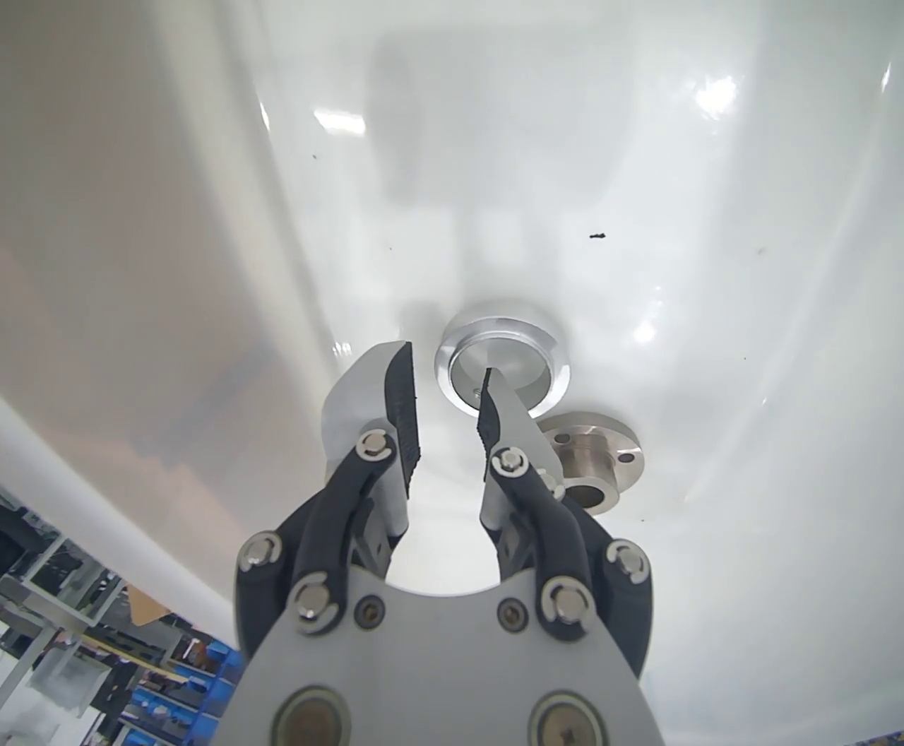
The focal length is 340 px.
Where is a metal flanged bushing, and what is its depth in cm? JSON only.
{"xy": [513, 338], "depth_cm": 12.2}
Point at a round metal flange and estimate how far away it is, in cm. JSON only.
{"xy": [601, 454], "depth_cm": 14.1}
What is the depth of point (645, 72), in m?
0.08
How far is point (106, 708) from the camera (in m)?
2.44
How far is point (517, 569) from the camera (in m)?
0.07
